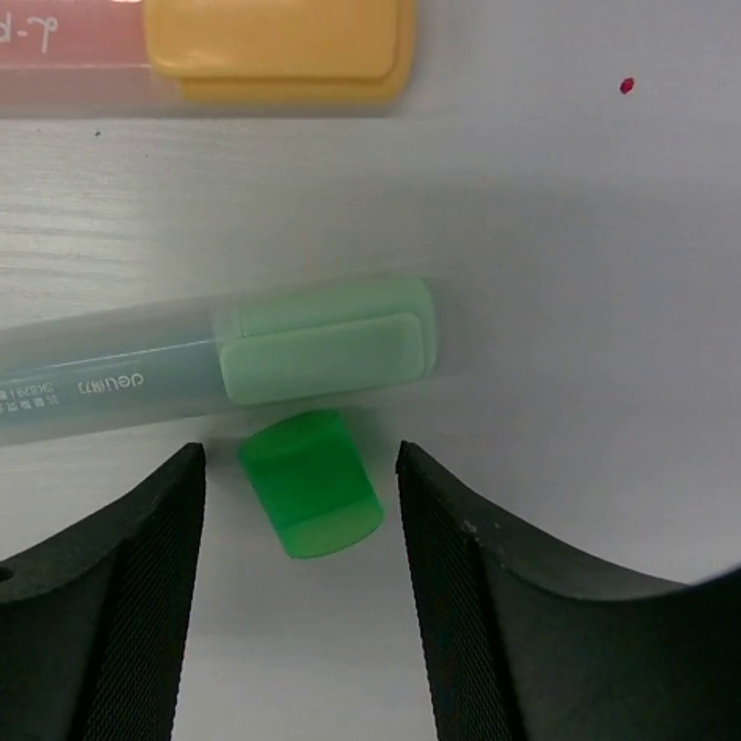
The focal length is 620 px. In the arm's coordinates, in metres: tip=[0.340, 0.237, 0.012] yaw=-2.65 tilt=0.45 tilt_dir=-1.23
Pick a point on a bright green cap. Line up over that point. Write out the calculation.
Bright green cap: at (304, 466)
Where the gripper would land: (298, 467)
Gap right in the image ≈ 0.001 m
Gap up in the image ≈ 0.003 m
Image right, in the arm's axes = (cos(yaw), sin(yaw)) = (cos(-2.65), sin(-2.65)) = (-0.882, -0.472)
Image up, in the arm's axes = (-sin(yaw), cos(yaw)) = (0.472, -0.882)
Move = gap right * image right + gap up * image up = 0.001 * (-0.882, -0.472) + 0.003 * (0.472, -0.882) = (0.001, -0.003) m
New position = tip + move = (0.340, 0.237) + (0.001, -0.003) = (0.341, 0.234) m
Distance to move = sqrt(0.001^2 + (-0.003)^2) = 0.003 m
Lined up before the move (within 0.02 m)? 0.003 < 0.02, so yes
